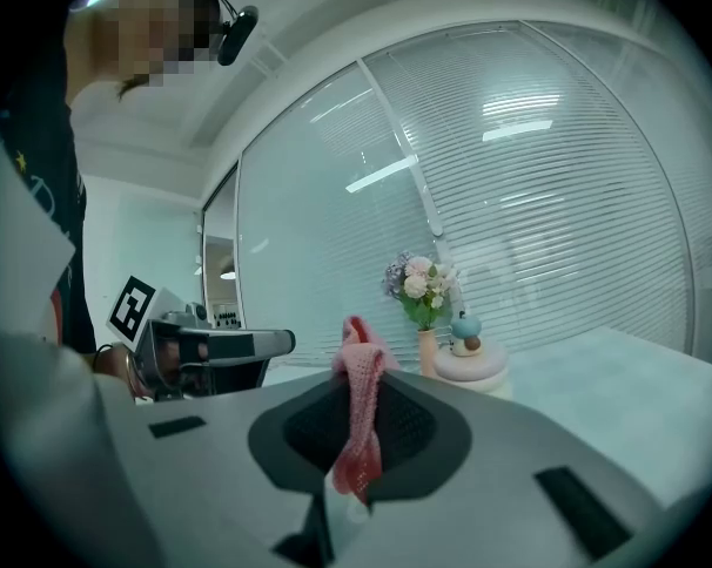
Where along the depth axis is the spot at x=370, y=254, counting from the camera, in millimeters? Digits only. 594
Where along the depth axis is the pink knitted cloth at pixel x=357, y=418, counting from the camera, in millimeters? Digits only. 87
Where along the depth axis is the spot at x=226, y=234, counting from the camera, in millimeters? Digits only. 1990
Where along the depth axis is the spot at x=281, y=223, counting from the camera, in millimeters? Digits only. 816
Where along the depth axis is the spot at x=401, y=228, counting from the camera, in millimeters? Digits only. 542
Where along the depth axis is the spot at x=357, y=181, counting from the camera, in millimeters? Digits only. 617
